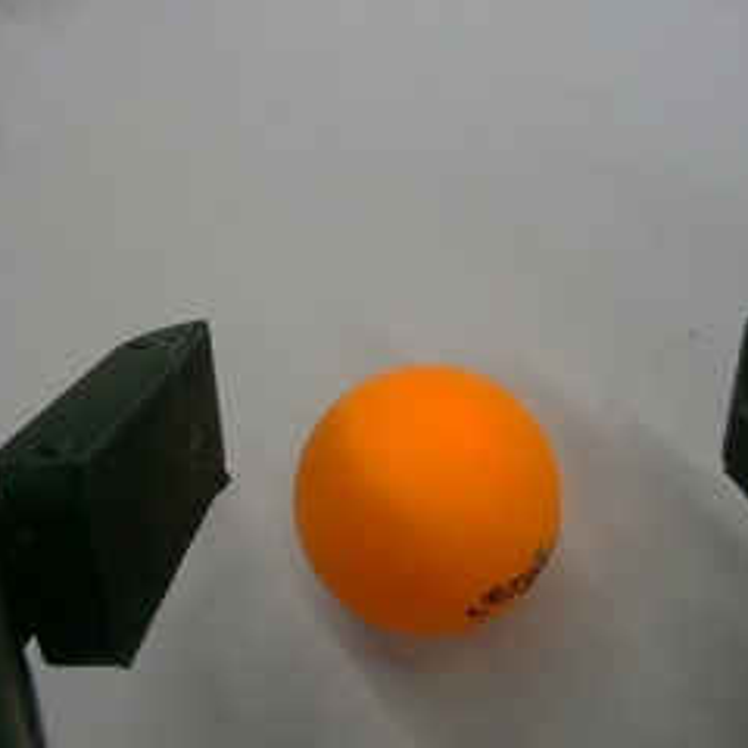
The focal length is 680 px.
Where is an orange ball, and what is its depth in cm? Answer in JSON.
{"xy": [428, 475], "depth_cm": 8.6}
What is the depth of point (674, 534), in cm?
11.3
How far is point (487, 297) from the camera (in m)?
0.142
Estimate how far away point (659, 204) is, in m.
0.147
